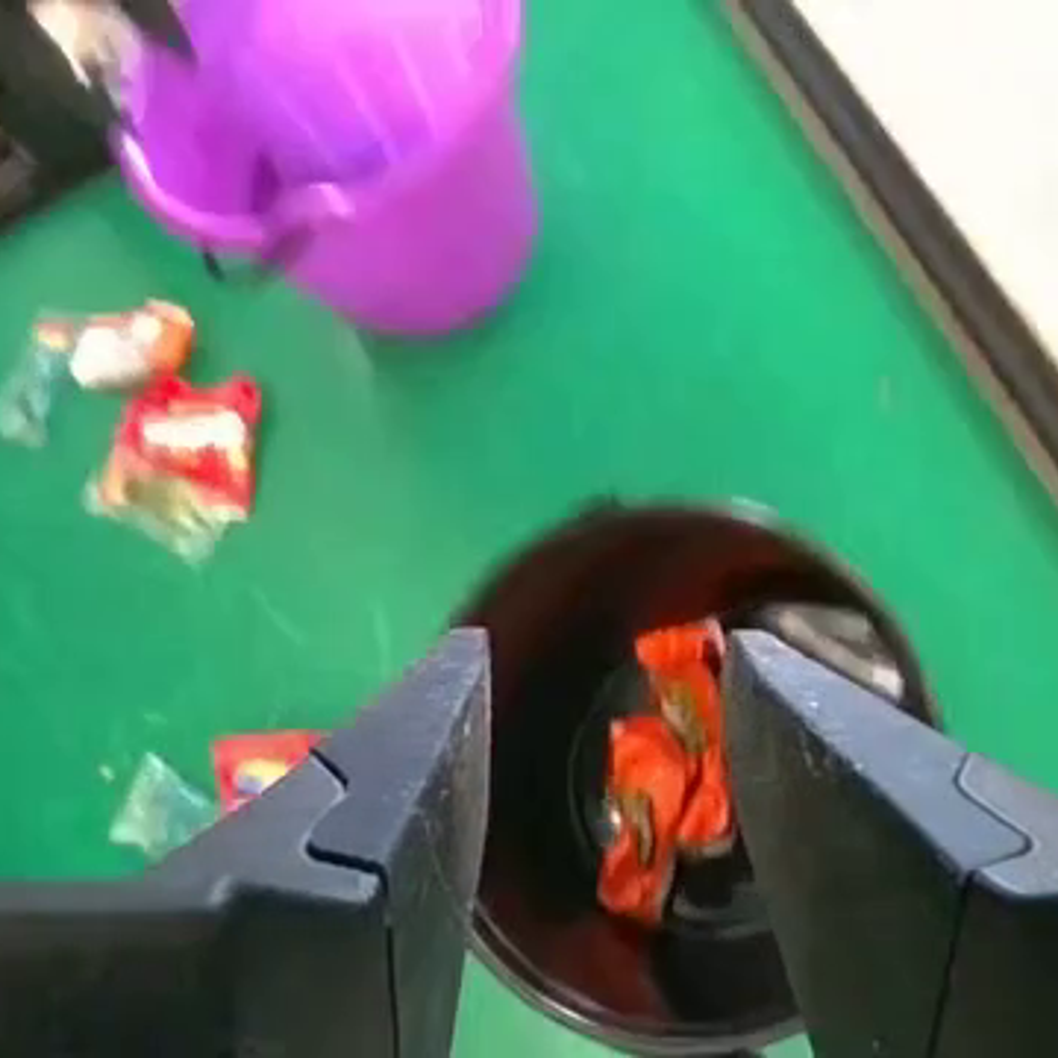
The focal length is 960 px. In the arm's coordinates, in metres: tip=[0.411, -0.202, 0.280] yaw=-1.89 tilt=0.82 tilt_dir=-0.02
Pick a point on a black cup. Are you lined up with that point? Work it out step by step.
Black cup: pixel (662, 794)
Where the gripper would land if lowered vertically: (787, 866)
Error right in the image ~ -0.038 m
Error up in the image ~ 0.021 m
Image right, in the arm's axes = (cos(yaw), sin(yaw)) = (cos(-1.89), sin(-1.89)) = (-0.314, -0.949)
Image up, in the arm's axes = (-sin(yaw), cos(yaw)) = (0.949, -0.314)
Move = error right * image right + error up * image up = -0.038 * (-0.314, -0.949) + 0.021 * (0.949, -0.314) = (0.032, 0.029) m
Target = tip + move = (0.411, -0.202) + (0.032, 0.029) = (0.443, -0.173) m
Distance to move = sqrt(0.032**2 + 0.029**2) = 0.043 m
Lined up (within 0.02 m)? 0.043 >= 0.02, so no
